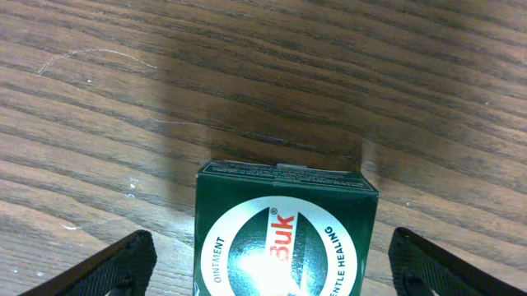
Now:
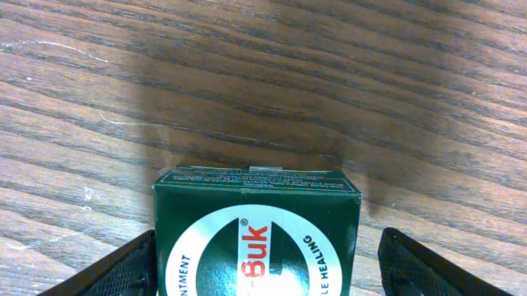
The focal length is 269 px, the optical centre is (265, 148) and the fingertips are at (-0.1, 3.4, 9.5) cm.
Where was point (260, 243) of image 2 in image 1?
[287, 231]
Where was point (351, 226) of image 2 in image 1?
[368, 221]
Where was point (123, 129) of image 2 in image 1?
[167, 127]
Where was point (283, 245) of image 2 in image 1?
[307, 234]
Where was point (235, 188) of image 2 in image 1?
[268, 181]
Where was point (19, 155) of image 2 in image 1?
[76, 147]
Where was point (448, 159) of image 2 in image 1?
[460, 163]
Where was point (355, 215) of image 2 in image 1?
[372, 212]
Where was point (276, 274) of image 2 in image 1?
[298, 259]
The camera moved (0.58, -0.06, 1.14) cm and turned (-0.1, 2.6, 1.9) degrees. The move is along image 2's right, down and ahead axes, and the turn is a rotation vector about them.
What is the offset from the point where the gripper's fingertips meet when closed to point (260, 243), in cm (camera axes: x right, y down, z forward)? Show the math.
Match in image 1: (287, 231)
Lens distortion: small
With the camera's turn undone = (287, 231) rotated by (0.1, -2.6, -1.9) degrees = (277, 230)
Shift in x = 277 - 260 = 17 px
Pixels from centre = 277 - 265 = 12 px
Depth = (focal length * move right - pixels from centre * move ahead) / shift = (269 * 0.58 - 12 * 1.14) / 17 = (156.02 - 13.68) / 17 = 142.34 / 17 = 8.4 cm
Right of the camera = (x - centre x) * depth / focal length = (260 - 265) * 8.4 / 269 = -0.2 cm
Down from the camera = (y - centre y) * depth / focal length = (243 - 148) * 8.4 / 269 = 3.0 cm
Offset = (right, down, depth) - fingertips = (-0.2, 3.0, 8.4) - (-0.1, 3.4, 9.5) = (-0.1, -0.4, -1.1) cm
Between the fingers? yes
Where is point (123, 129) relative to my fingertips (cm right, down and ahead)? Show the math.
Match in image 1: (167, 127)
Lens distortion: small
With the camera's turn undone = (167, 127) rotated by (0.1, -2.6, -1.9) degrees = (152, 130)
Shift in x = 152 - 123 = 29 px
Pixels from centre = 152 - 265 = -113 px
Depth = (focal length * move right - pixels from centre * move ahead) / shift = (269 * 0.58 - (-113) * 1.14) / 29 = (156.02 - (-128.82)) / 29 = 284.84 / 29 = 9.8 cm
Right of the camera = (x - centre x) * depth / focal length = (123 - 265) * 9.8 / 269 = -5.2 cm
Down from the camera = (y - centre y) * depth / focal length = (129 - 148) * 9.8 / 269 = -0.7 cm
Offset = (right, down, depth) - fingertips = (-5.2, -0.7, 9.8) - (-0.1, 3.4, 9.5) = (-5.1, -4.1, 0.3) cm
Between the fingers? no
